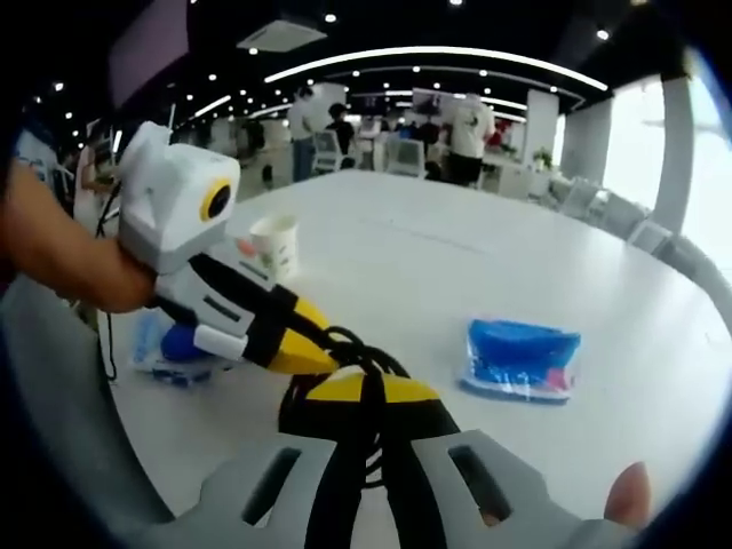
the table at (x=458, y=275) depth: 14.3 inches
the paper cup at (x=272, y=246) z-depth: 12.0 inches
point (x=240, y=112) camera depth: 155.4 inches
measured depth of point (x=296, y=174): 135.8 inches
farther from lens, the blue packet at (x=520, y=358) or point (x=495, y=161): point (x=495, y=161)
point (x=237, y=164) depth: 5.1 inches
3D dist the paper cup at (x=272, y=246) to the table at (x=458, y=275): 10.9 inches
